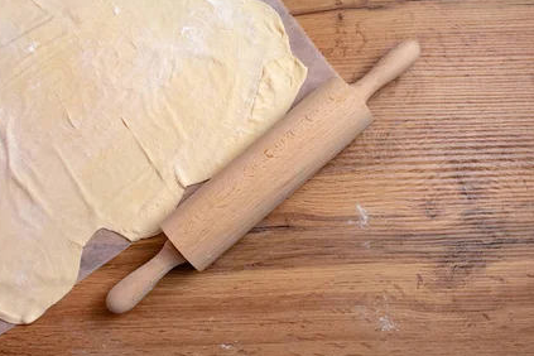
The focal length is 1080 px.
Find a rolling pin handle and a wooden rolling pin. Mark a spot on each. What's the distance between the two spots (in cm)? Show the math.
Rolling pin handle: at (143, 279), depth ≈ 112.1 cm
Wooden rolling pin: at (263, 176), depth ≈ 112.8 cm
Offset across the image ≈ 16.5 cm
Depth offset = 112.8 - 112.1 = 0.7 cm
Straight-line distance = √(offset across the image² + depth offset²) = √(16.5² + 0.7²) = 16.5 cm
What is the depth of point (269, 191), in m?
1.130
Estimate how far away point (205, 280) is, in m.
1.162
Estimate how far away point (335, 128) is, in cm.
114.7
